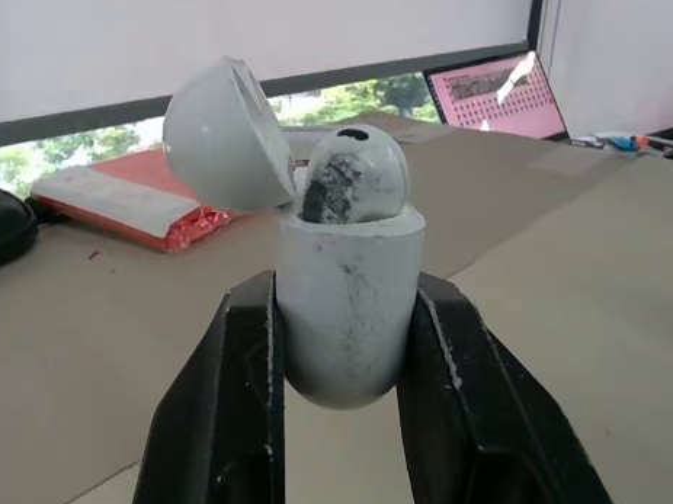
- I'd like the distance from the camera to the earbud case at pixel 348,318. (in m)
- 0.076 m
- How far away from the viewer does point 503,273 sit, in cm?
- 37.0 cm
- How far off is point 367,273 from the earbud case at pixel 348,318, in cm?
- 0.7 cm
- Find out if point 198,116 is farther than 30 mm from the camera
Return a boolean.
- true
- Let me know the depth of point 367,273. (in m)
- 0.074 m
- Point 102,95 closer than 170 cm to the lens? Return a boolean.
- true
